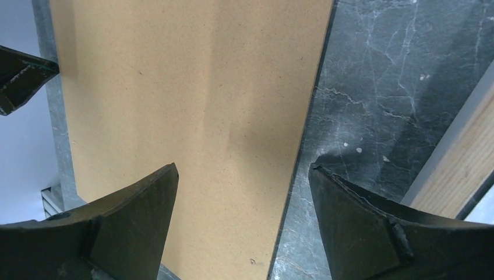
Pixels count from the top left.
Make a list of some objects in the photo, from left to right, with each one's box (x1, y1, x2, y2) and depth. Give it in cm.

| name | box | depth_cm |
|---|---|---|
| wooden block | [51, 0, 332, 280] | 17.6 |
| wooden block | [402, 64, 494, 218] | 9.6 |

